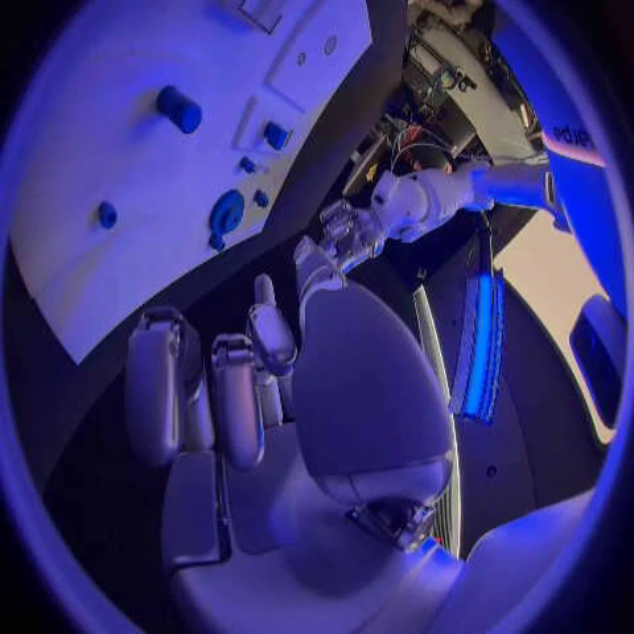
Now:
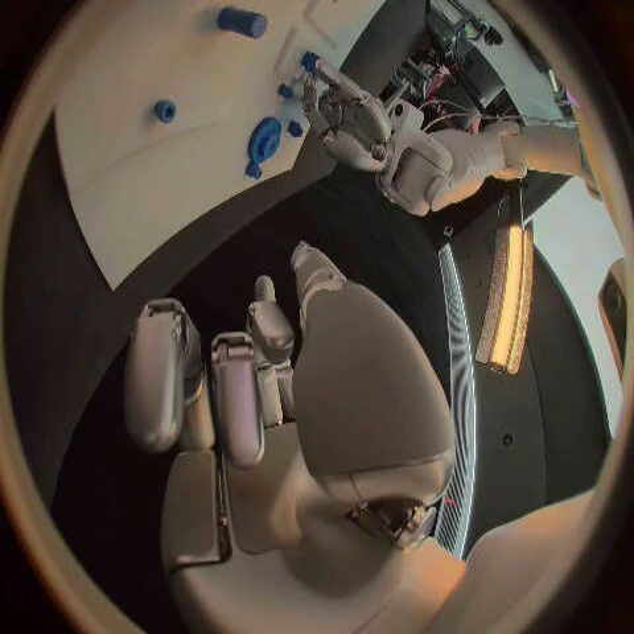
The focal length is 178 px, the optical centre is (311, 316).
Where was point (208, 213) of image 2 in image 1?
[171, 285]
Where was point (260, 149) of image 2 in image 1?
[222, 223]
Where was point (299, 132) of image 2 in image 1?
[265, 201]
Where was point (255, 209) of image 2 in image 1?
[223, 273]
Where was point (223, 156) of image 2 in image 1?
[183, 234]
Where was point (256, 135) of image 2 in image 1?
[217, 209]
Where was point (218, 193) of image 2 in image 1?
[180, 268]
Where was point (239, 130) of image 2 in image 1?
[198, 208]
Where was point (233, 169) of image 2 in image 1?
[194, 244]
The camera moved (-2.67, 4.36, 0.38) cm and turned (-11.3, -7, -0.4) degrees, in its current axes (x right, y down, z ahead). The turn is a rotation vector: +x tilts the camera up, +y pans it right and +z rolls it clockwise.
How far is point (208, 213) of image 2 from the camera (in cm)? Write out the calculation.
Match in image 1: (171, 285)
Lens distortion: too large to triangulate
Depth ≈ 23.1 cm
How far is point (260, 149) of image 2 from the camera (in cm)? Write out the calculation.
Match in image 1: (222, 223)
Lens distortion: too large to triangulate
Depth ≈ 20.8 cm
